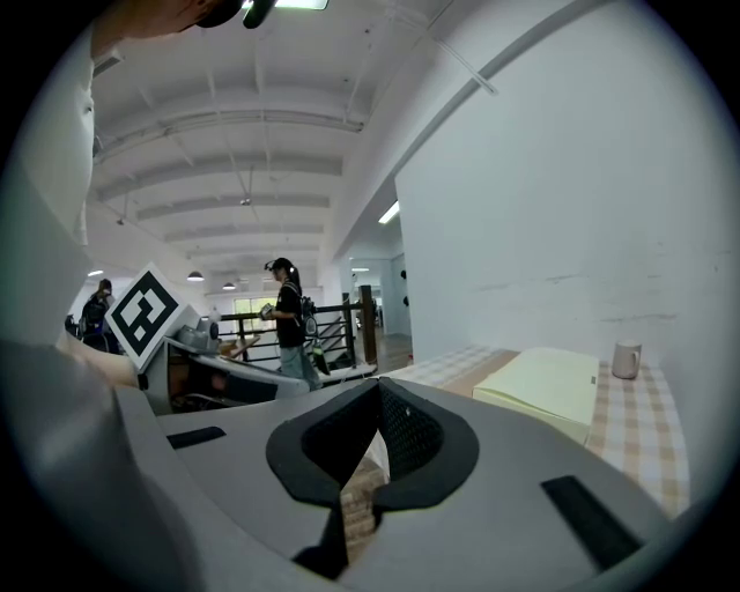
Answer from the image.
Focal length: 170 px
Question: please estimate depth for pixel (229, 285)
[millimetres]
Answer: 4914 millimetres

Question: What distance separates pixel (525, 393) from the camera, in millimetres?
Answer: 241 millimetres

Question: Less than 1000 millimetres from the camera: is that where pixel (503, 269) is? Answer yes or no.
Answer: yes

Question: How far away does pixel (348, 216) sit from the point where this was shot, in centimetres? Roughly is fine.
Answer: 267 centimetres

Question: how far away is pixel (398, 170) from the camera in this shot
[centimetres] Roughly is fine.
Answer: 135 centimetres

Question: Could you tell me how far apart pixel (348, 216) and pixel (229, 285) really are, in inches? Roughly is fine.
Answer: 202 inches

